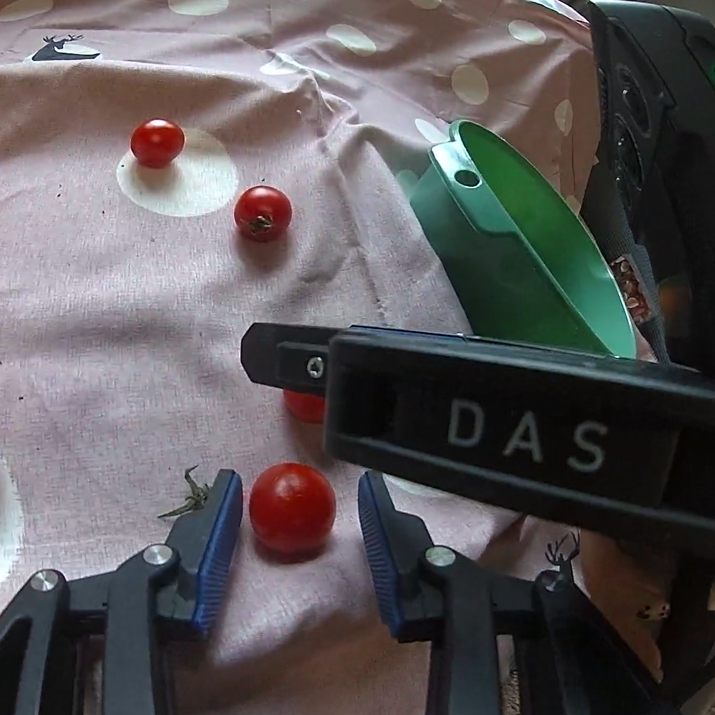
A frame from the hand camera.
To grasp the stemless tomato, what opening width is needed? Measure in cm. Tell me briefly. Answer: Best guess: 2.7 centimeters.
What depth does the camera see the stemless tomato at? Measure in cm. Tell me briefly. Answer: About 11.1 centimeters from the camera.
